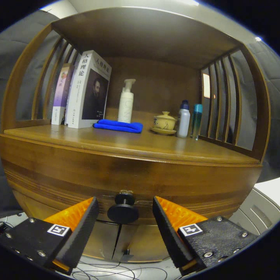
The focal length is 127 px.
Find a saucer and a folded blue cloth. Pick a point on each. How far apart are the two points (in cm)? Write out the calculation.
Saucer: pixel (164, 132), depth ≈ 37.2 cm
Folded blue cloth: pixel (118, 125), depth ≈ 35.5 cm
Gap in the image plane ≈ 13.9 cm
Depth gap = 37.2 - 35.5 = 1.7 cm
Straight-line distance = √(gap in the image plane² + depth gap²) = √(13.9² + 1.7²) = 14.0 cm
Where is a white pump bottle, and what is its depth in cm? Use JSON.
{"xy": [126, 101], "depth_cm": 38.6}
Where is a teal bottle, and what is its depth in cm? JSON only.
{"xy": [197, 120], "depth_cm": 38.7}
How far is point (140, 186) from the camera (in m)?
0.160
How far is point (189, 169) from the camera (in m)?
0.152
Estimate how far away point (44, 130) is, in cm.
22.3
